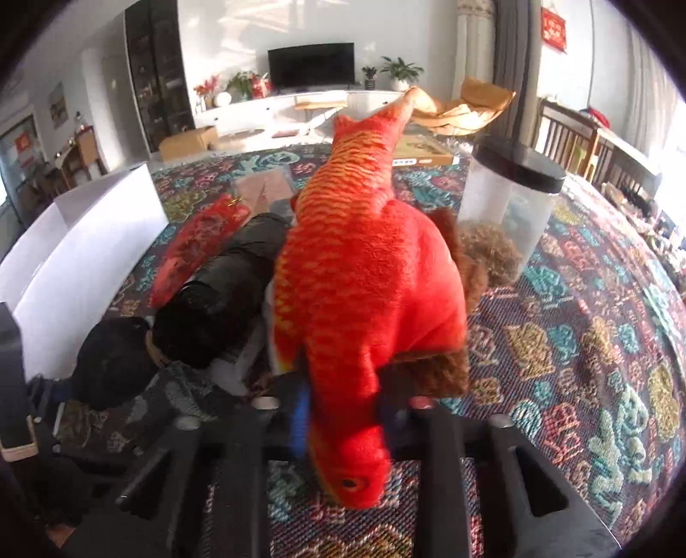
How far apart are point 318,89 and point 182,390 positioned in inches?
112.84

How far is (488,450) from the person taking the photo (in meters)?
0.055

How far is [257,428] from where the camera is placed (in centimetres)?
6.4

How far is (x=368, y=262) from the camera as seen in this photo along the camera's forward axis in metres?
0.089

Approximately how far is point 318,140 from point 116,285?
221.4 cm

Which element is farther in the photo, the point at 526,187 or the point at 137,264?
the point at 137,264

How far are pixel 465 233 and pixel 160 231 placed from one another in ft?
1.162

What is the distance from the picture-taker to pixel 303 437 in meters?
0.068

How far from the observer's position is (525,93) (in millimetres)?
1405

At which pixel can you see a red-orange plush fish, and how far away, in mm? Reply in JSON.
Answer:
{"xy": [364, 300], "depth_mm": 87}

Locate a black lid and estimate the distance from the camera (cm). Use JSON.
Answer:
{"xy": [519, 166], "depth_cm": 13.2}

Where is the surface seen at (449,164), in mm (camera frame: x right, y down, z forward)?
(189, -207, 395)

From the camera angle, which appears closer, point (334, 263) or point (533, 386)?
point (334, 263)

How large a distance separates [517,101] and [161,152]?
355.6 cm

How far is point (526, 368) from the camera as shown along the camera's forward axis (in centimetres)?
15.4

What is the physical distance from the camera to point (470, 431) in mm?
65

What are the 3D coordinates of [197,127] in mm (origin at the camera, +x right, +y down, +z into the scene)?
(-1575, -1736, 2251)

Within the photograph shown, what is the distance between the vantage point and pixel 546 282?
208 mm

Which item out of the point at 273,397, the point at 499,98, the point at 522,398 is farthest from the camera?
the point at 499,98
